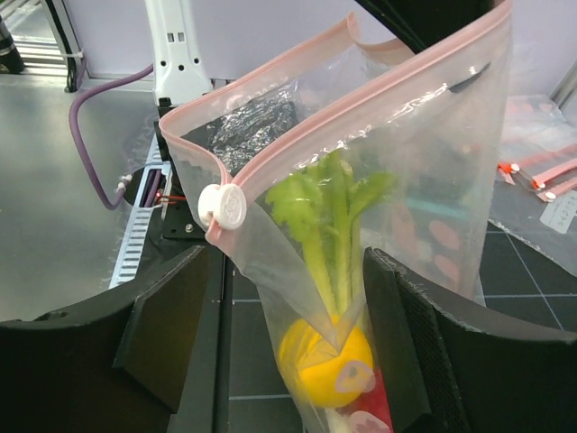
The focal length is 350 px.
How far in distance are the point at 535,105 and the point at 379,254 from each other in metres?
0.792

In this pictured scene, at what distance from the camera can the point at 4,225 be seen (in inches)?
17.40

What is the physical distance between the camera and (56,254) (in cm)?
42.2

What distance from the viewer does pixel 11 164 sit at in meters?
0.512

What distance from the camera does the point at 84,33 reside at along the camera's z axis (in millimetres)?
625

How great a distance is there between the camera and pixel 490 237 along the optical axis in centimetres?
50.7

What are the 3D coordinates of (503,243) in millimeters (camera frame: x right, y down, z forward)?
(306, 39, 501)

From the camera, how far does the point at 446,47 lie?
0.111m

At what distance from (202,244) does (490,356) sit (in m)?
0.421

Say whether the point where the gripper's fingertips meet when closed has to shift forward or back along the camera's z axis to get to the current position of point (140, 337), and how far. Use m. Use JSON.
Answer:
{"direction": "back", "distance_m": 0.064}

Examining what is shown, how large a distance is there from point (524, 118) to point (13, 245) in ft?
2.890

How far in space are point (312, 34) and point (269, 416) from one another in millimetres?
620

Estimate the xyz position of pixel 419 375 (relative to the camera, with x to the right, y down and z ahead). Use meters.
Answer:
(0.032, 0.040, 0.087)

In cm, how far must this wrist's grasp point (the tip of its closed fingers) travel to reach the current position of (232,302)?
27.6

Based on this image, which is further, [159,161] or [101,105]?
[101,105]

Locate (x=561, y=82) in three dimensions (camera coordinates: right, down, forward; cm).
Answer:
(59.2, -29.1, 76.2)

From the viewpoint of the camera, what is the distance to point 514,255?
0.488 m

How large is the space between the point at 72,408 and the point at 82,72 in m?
0.759

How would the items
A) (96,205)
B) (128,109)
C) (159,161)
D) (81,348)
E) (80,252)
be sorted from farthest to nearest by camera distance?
(128,109), (159,161), (96,205), (80,252), (81,348)

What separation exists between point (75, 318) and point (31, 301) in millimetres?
399

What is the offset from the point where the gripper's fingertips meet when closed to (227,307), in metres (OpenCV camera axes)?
(-0.068, 0.085, 0.251)

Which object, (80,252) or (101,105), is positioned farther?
(101,105)

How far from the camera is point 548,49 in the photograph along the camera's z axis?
2.312 feet

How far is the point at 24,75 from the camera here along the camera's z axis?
0.666 meters

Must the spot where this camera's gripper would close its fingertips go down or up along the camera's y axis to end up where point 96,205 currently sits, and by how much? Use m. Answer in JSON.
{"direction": "up", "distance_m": 0.033}

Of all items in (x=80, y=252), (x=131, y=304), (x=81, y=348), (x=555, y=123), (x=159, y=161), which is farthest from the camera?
(x=555, y=123)

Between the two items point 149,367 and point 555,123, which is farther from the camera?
point 555,123
